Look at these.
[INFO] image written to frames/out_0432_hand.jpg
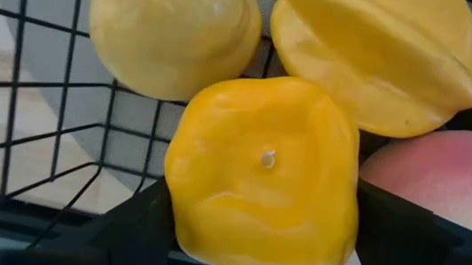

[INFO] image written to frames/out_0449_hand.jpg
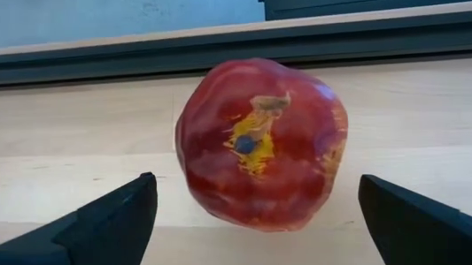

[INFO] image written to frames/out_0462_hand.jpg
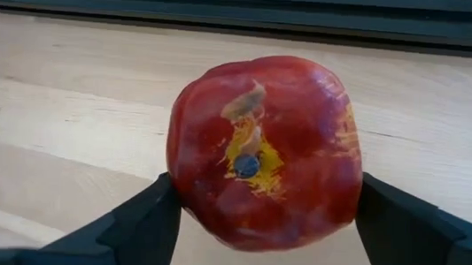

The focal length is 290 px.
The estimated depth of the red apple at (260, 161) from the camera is 84 mm.
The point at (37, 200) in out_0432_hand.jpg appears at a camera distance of 190 mm.
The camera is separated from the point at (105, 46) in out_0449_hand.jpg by 198 mm.
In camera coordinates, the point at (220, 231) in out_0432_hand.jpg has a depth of 89 mm.
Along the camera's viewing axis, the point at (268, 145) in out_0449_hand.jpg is 99 mm out.
